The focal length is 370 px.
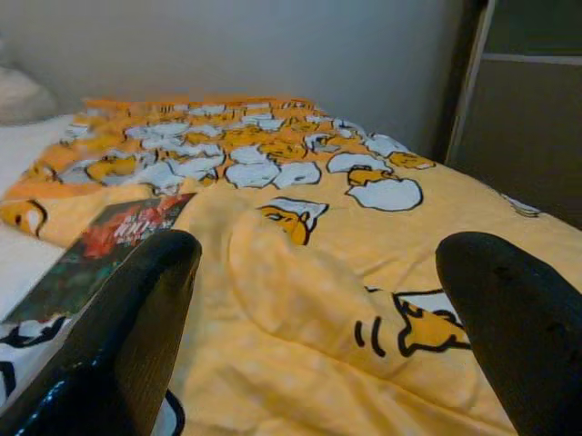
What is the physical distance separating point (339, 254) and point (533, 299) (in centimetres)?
35.7

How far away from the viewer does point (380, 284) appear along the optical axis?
0.378 m

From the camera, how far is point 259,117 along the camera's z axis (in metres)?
1.061

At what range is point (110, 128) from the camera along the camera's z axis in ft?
3.078

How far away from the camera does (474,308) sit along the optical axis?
0.294ft

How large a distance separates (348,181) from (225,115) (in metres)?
0.581

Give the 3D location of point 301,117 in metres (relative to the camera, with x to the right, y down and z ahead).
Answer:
(0.025, -0.284, 1.063)

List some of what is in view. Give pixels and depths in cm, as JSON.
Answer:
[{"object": "book", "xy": [101, 258], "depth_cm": 38.7}]

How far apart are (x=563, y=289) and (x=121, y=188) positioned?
22.12 inches

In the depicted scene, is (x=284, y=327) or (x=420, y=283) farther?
(x=420, y=283)

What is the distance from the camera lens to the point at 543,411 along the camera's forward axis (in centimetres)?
6.8

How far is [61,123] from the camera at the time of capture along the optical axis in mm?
1023

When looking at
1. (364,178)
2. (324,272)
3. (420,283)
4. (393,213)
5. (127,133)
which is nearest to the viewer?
(324,272)

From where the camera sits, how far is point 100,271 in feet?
1.206

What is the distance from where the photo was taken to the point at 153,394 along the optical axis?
73 mm

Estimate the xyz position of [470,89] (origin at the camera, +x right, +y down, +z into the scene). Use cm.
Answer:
(65.1, -46.8, 135.6)

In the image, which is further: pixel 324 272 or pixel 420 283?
pixel 420 283

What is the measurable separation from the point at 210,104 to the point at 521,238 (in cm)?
100.0
